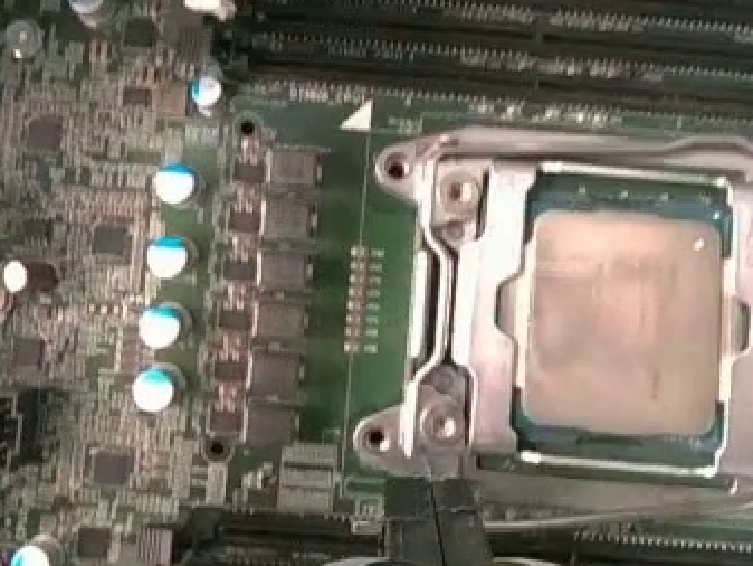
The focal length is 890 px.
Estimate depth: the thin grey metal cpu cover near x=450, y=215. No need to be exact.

0.18m

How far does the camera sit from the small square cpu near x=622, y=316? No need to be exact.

0.18m

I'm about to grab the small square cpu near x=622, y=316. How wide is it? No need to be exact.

0.04m

